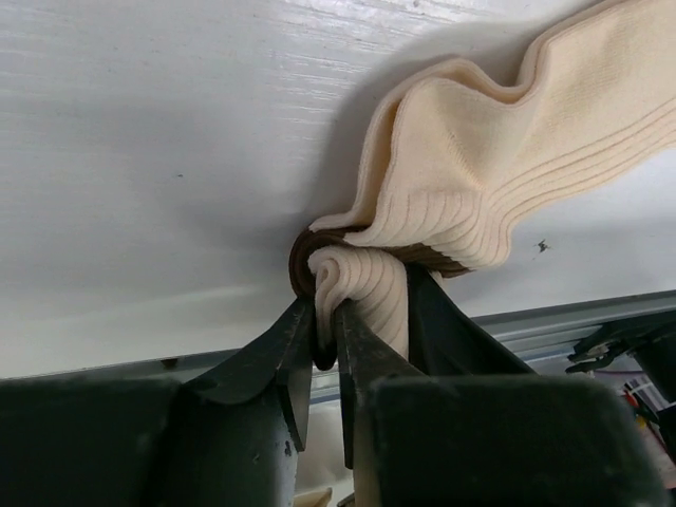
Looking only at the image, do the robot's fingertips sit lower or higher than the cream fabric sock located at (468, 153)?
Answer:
lower
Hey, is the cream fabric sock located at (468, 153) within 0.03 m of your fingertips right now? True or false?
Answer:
false
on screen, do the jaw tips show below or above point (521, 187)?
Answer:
below
